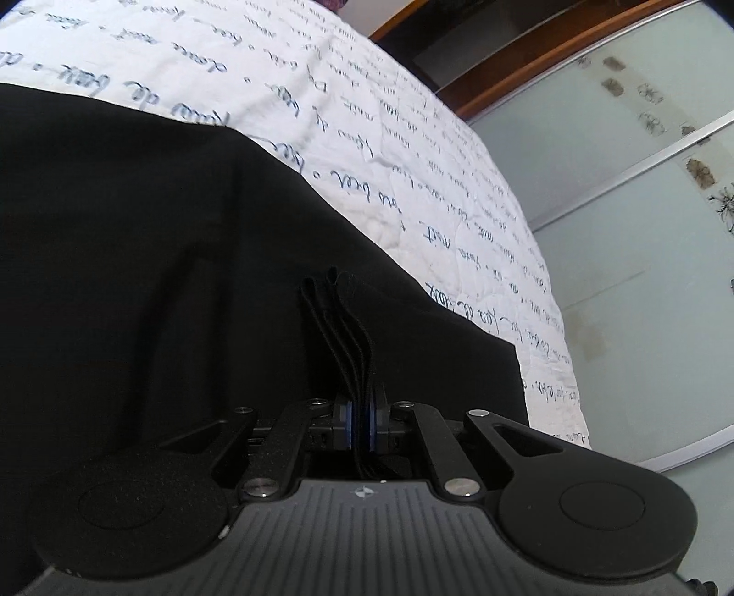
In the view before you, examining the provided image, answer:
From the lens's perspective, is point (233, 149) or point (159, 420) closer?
point (159, 420)

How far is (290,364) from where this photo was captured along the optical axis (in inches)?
5.44

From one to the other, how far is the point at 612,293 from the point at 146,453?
945mm

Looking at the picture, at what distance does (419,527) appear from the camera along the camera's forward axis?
5.2cm

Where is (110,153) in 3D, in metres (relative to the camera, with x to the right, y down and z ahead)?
(-0.105, -0.064, 0.103)

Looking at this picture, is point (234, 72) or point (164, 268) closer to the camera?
point (164, 268)

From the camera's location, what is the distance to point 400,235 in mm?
254

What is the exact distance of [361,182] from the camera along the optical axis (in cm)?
24.3

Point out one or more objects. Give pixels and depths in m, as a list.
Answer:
- pants (161, 275): 0.109 m

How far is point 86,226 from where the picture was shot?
0.302 ft

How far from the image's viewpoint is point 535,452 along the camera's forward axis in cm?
7.4

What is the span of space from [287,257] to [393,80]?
0.42 metres

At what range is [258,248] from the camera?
0.15 metres

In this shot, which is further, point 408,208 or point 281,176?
point 408,208

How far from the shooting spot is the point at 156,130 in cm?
11.9

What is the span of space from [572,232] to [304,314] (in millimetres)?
951

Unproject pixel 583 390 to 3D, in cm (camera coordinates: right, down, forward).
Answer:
(54.5, 20.8, 69.3)

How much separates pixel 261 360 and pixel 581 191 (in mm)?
1052
